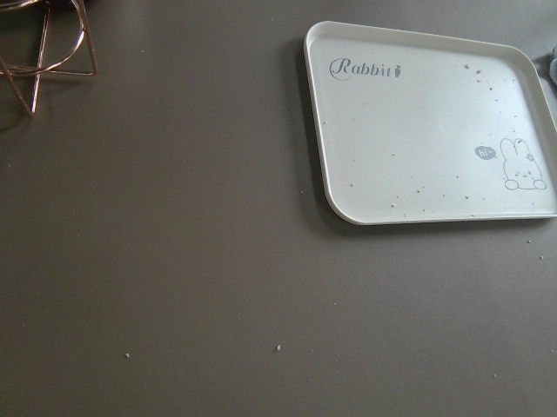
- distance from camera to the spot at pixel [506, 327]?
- 387 mm or so.
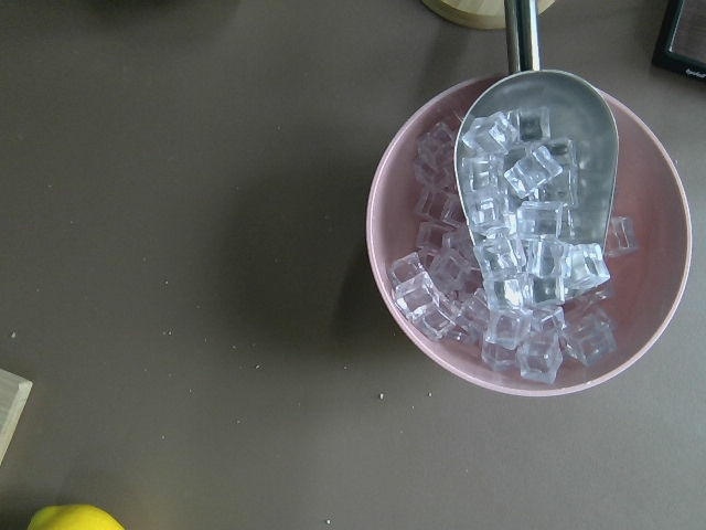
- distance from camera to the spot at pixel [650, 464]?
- 392 mm or so.
